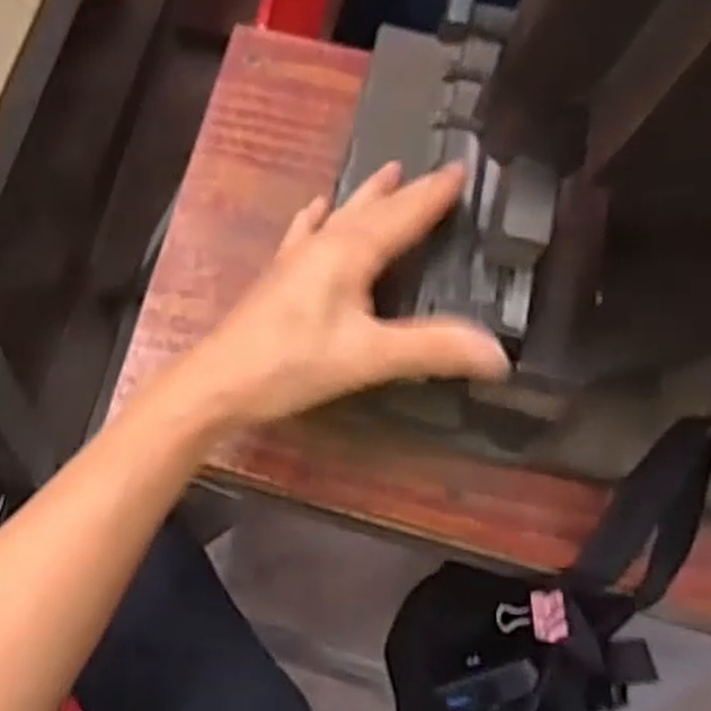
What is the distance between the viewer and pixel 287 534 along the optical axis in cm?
104.3

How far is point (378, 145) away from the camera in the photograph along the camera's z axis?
0.477 m

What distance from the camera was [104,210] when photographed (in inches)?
42.30

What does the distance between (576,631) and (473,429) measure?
13.7cm

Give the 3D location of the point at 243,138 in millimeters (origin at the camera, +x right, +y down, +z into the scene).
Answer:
(-76, -139, 553)

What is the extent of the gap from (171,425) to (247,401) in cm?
3.3

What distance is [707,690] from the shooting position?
1.109 meters

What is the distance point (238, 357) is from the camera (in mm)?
350

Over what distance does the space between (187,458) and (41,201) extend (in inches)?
34.56

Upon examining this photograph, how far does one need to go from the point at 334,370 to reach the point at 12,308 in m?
0.693

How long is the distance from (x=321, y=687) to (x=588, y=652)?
2.059ft

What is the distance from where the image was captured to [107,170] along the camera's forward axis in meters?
1.089

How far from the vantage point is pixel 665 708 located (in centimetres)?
110.5

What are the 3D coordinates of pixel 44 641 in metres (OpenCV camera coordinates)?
(-0.122, 0.112, 0.311)

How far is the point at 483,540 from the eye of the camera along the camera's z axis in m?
0.494

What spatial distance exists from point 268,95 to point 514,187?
0.249 metres

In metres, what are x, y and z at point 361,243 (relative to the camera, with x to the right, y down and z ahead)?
(-0.002, -0.046, 0.374)

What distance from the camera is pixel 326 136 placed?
1.846ft
